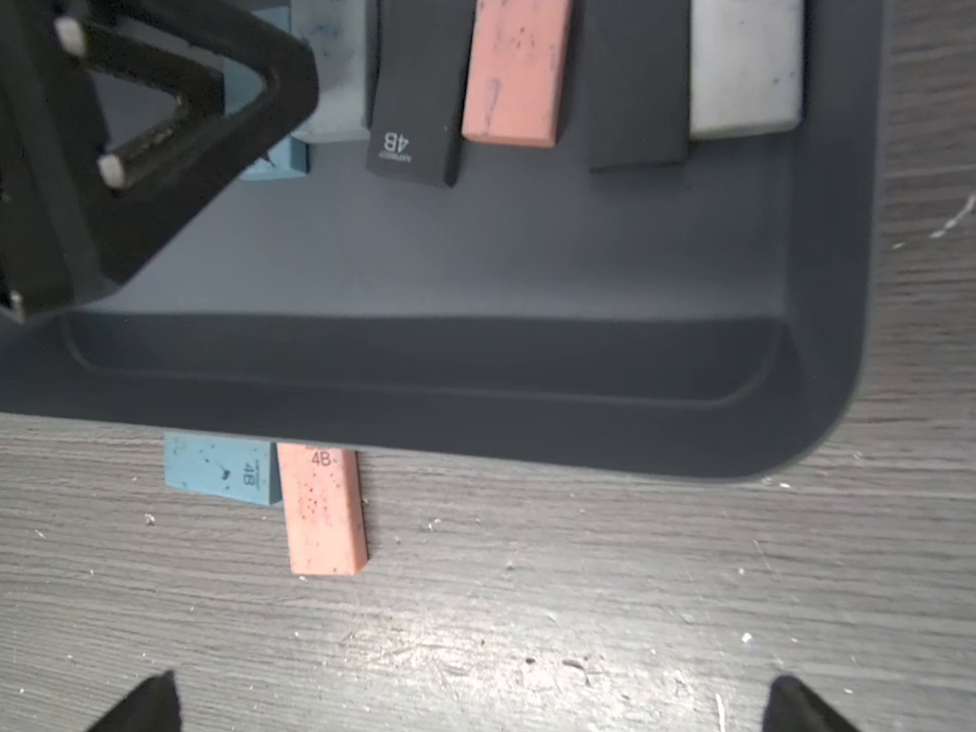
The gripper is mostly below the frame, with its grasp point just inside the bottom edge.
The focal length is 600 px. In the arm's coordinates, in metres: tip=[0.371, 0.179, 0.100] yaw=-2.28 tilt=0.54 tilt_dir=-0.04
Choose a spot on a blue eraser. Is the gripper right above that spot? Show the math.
Blue eraser: pixel (229, 467)
Spot straight below the gripper: (590, 533)
Gap right in the picture ≈ -0.118 m
Gap up in the picture ≈ 0.012 m
Picture right, in the arm's axes = (cos(yaw), sin(yaw)) = (cos(-2.28), sin(-2.28)) = (-0.651, -0.759)
Picture up, in the arm's axes = (-sin(yaw), cos(yaw)) = (0.759, -0.651)
Move = gap right * picture right + gap up * picture up = -0.118 * (-0.651, -0.759) + 0.012 * (0.759, -0.651) = (0.086, 0.082) m
Target = tip + move = (0.371, 0.179) + (0.086, 0.082) = (0.457, 0.261) m
Distance to move = sqrt(0.086^2 + 0.082^2) = 0.119 m
Lined up (within 0.02 m)? 0.119 >= 0.02, so no
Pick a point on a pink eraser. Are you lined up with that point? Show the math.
Pink eraser: pixel (520, 44)
Spot straight below the gripper: (590, 533)
Gap right in the picture ≈ -0.016 m
Gap up in the picture ≈ 0.125 m
Picture right, in the arm's axes = (cos(yaw), sin(yaw)) = (cos(-2.28), sin(-2.28)) = (-0.651, -0.759)
Picture up, in the arm's axes = (-sin(yaw), cos(yaw)) = (0.759, -0.651)
Move = gap right * picture right + gap up * picture up = -0.016 * (-0.651, -0.759) + 0.125 * (0.759, -0.651) = (0.105, -0.069) m
Target = tip + move = (0.371, 0.179) + (0.105, -0.069) = (0.476, 0.110) m
Distance to move = sqrt(0.105^2 + (-0.069)^2) = 0.126 m
Lined up (within 0.02 m)? 0.126 >= 0.02, so no
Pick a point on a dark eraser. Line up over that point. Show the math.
Dark eraser: pixel (638, 4)
Spot straight below the gripper: (590, 533)
Gap right in the picture ≈ 0.014 m
Gap up in the picture ≈ 0.131 m
Picture right, in the arm's axes = (cos(yaw), sin(yaw)) = (cos(-2.28), sin(-2.28)) = (-0.651, -0.759)
Picture up, in the arm's axes = (-sin(yaw), cos(yaw)) = (0.759, -0.651)
Move = gap right * picture right + gap up * picture up = 0.014 * (-0.651, -0.759) + 0.131 * (0.759, -0.651) = (0.090, -0.096) m
Target = tip + move = (0.371, 0.179) + (0.090, -0.096) = (0.461, 0.083) m
Distance to move = sqrt(0.090^2 + (-0.096)^2) = 0.132 m
Lined up before the move (within 0.02 m)? 0.132 >= 0.02, so no
